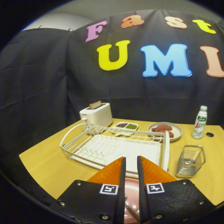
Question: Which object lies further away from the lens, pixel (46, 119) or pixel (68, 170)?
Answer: Pixel (46, 119)

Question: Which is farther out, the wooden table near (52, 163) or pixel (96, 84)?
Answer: Pixel (96, 84)

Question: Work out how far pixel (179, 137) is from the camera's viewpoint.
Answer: 41.9 centimetres

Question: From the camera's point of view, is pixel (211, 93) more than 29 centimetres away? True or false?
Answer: True

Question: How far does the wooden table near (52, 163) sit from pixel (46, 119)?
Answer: 59.4 centimetres

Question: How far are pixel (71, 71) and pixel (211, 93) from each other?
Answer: 122.8 centimetres

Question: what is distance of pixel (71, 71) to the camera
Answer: 94.3 centimetres

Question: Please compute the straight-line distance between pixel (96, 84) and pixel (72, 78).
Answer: 31.9 centimetres

